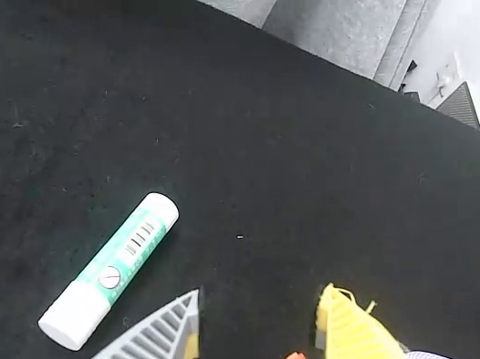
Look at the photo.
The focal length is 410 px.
Does the glue stick fit in 4 cm of space side to side?
a. No
b. Yes
Answer: b
please estimate depth for the glue stick
a. 18.2 cm
b. 38.3 cm
c. 26.4 cm
Answer: a
